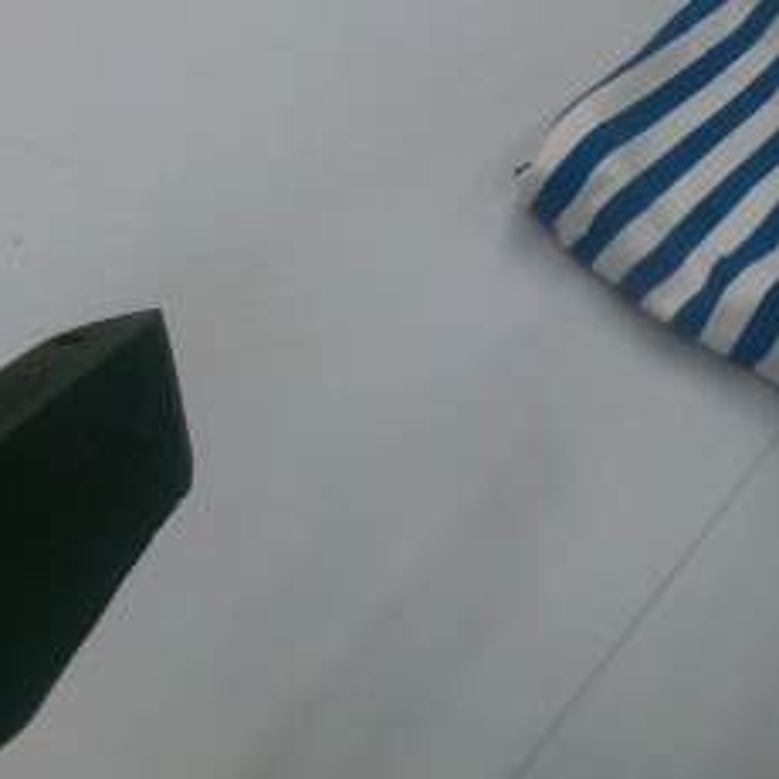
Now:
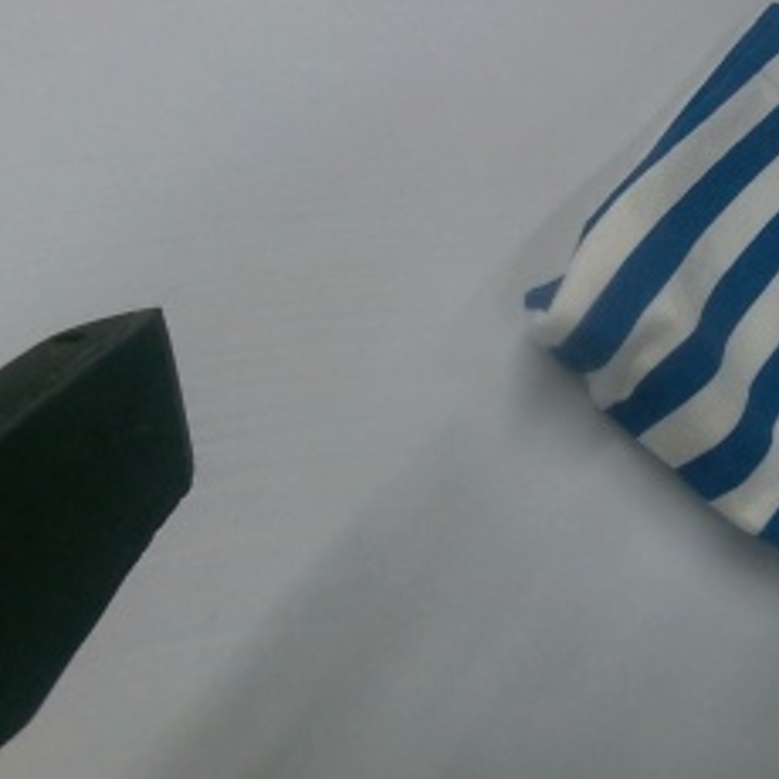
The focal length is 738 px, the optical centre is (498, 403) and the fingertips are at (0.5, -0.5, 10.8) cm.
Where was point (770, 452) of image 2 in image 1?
[682, 268]
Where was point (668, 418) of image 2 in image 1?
[612, 242]
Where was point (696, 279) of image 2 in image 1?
[634, 157]
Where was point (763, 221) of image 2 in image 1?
[687, 131]
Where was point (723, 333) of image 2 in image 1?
[653, 194]
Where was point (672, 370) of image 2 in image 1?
[615, 208]
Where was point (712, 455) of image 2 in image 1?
[641, 265]
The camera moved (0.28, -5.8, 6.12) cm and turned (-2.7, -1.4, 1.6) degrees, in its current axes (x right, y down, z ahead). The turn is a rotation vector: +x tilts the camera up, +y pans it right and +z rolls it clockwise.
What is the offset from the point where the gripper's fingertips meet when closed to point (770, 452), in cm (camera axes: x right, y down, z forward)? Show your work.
In image 1: (682, 268)
Lens distortion: small
With the camera's turn undone = (682, 268) rotated by (2.7, 1.4, -1.6) degrees = (699, 225)
Parallax in y = 225 - 452 = -227 px
Pixels from centre = 225 - 403 = -178 px
Depth = (focal length · move down - pixels from centre · move ahead) / parallax = (738 · (-5.8) - (-178) · 6.12) / (-227) = (-4280.4 - (-1089.36)) / (-227) = -3191.04 / (-227) = 14.1 cm
Right of the camera = (x - centre x) · depth / focal length = (770 - 498) · 14.1 / 738 = 5.2 cm
Down from the camera = (y - centre y) · depth / focal length = (452 - 403) · 14.1 / 738 = 0.9 cm
Offset = (right, down, depth) - fingertips = (5.2, 0.9, 14.1) - (0.5, -0.5, 10.8) = (4.7, 1.4, 3.3) cm
Would the fingertips close on that exact spot? no
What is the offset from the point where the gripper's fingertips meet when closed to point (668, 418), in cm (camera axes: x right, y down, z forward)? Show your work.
In image 1: (612, 242)
Lens distortion: small
With the camera's turn undone = (612, 242) rotated by (2.7, 1.4, -1.6) degrees = (627, 201)
Parallax in y = 201 - 418 = -217 px
Pixels from centre = 201 - 403 = -202 px
Depth = (focal length · move down - pixels from centre · move ahead) / parallax = (738 · (-5.8) - (-202) · 6.12) / (-217) = (-4280.4 - (-1236.24)) / (-217) = -3044.16 / (-217) = 14.0 cm
Right of the camera = (x - centre x) · depth / focal length = (668 - 498) · 14.0 / 738 = 3.2 cm
Down from the camera = (y - centre y) · depth / focal length = (418 - 403) · 14.0 / 738 = 0.3 cm
Offset = (right, down, depth) - fingertips = (3.2, 0.3, 14.0) - (0.5, -0.5, 10.8) = (2.7, 0.8, 3.2) cm
Would the fingertips close on that exact spot? no
